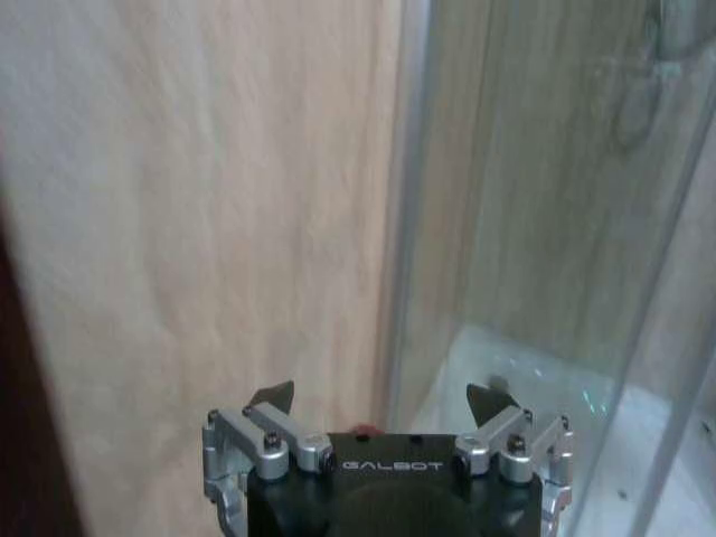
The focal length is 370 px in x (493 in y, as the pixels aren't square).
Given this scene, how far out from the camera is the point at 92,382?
292 millimetres

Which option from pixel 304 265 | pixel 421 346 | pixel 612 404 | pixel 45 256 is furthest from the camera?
pixel 421 346

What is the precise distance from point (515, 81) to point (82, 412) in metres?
0.609

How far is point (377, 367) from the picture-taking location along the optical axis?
0.744m

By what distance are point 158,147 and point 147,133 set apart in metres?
0.012

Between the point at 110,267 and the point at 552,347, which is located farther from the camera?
the point at 552,347

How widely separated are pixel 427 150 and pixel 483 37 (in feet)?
0.492

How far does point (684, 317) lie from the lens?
0.511m

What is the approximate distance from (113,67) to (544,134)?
1.775ft

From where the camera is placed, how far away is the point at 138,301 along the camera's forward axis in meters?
0.309

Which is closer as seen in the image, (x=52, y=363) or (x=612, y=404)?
(x=52, y=363)

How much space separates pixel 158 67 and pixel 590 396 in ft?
2.192

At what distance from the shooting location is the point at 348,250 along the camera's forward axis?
569mm

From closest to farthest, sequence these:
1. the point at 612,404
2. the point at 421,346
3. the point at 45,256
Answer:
the point at 45,256
the point at 612,404
the point at 421,346

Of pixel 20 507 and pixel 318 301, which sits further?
pixel 318 301

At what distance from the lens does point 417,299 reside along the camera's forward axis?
0.695 m

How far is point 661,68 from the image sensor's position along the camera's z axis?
0.465 meters

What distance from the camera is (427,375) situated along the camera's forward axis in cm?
72.4

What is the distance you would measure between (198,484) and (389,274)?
40.1 cm

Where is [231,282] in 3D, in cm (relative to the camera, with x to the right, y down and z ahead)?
(-14.2, 0.8, 39.0)

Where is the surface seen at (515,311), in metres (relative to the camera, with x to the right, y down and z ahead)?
(0.260, 0.049, 0.621)

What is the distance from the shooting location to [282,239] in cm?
44.1

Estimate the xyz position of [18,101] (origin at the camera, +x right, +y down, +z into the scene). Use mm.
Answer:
(-206, -77, 216)
